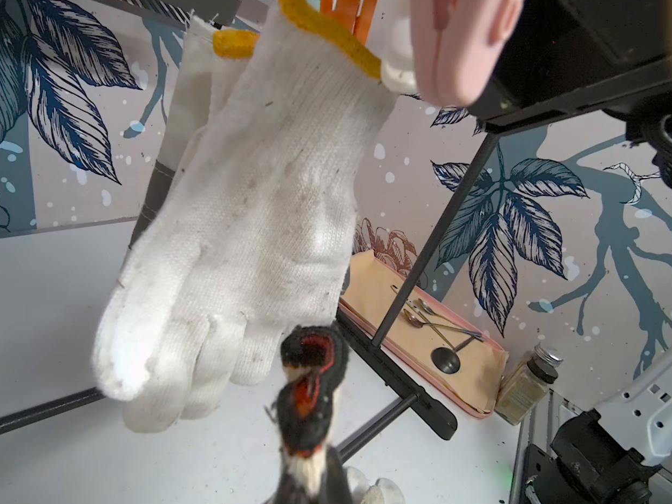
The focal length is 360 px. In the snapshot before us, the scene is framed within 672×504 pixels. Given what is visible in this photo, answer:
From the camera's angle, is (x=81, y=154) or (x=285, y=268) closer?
(x=285, y=268)

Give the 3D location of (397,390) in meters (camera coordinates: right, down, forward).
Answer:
(0.092, 0.199, 0.563)

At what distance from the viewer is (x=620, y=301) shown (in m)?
0.702

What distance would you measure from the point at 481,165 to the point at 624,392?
11.61 inches

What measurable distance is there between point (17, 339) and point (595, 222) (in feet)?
2.913

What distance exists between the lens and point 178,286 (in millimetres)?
168

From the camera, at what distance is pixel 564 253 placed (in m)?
0.729

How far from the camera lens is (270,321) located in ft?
0.648

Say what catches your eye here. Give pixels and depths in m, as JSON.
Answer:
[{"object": "white knitted glove", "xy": [255, 211], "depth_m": 0.170}]

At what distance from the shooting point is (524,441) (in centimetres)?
60.6

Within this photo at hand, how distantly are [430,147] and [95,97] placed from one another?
2.098ft

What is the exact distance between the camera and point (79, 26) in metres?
0.489

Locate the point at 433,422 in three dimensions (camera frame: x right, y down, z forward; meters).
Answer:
(0.137, 0.230, 0.533)

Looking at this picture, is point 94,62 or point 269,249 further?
point 94,62

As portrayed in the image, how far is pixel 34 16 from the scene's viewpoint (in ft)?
1.453

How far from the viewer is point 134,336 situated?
0.155 m

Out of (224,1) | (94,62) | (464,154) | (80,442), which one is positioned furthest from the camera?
(464,154)

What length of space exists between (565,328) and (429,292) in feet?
0.869
